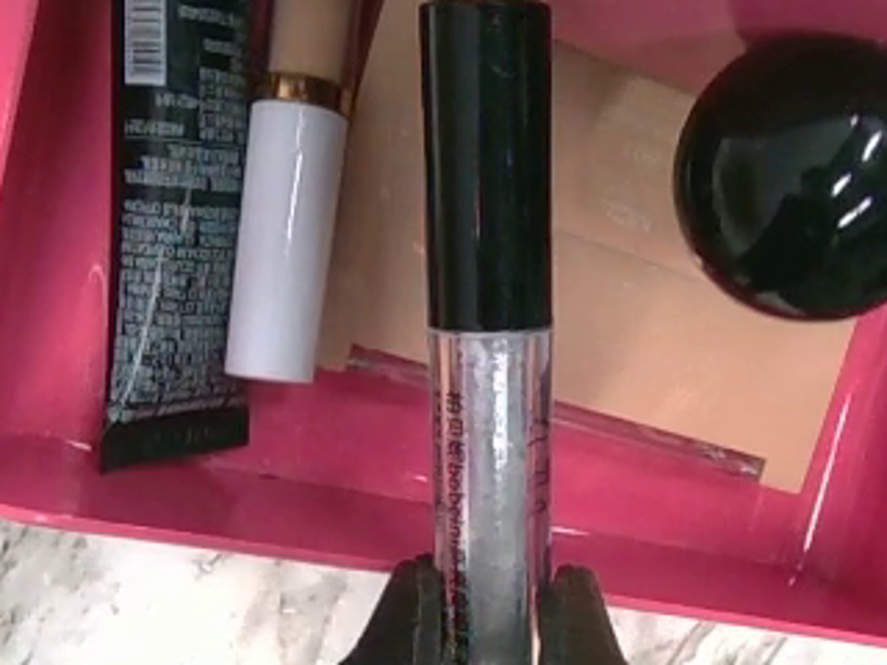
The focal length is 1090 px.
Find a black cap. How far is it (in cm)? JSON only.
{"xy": [486, 317], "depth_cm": 12.0}
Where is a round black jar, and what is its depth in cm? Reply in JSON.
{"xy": [819, 175], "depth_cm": 10.8}
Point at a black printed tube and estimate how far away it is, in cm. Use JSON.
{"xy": [176, 217], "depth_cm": 15.3}
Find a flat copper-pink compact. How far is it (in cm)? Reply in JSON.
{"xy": [630, 272], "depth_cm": 18.5}
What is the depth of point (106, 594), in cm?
23.8
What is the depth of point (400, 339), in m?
0.171
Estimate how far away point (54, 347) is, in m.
0.159
